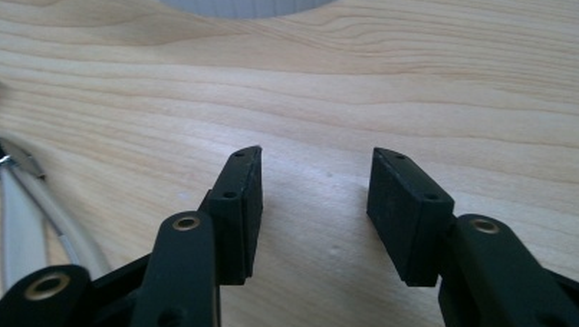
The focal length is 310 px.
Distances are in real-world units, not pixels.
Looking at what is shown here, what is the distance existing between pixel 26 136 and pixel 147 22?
78 mm

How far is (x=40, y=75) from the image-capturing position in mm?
148

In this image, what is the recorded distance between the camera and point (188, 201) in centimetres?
11.4

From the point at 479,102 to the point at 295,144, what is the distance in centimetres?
7.9

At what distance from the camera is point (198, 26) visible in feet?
0.516

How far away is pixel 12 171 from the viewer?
11.4 centimetres

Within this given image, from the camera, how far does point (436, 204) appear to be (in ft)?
0.218

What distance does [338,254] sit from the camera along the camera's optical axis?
103 mm

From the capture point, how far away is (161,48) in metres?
0.152

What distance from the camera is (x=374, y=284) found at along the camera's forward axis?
0.323 ft

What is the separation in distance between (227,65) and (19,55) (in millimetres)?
108

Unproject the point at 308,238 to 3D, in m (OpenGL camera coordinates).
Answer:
(0.006, -0.026, -0.106)

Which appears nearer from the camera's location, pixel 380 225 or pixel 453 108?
pixel 380 225

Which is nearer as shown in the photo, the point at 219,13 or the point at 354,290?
the point at 354,290

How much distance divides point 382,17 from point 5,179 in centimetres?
17.4

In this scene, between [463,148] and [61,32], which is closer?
[463,148]

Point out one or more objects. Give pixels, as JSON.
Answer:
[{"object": "cord", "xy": [15, 211]}]

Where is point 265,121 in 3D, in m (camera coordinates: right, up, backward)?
(-0.010, 0.017, -0.129)
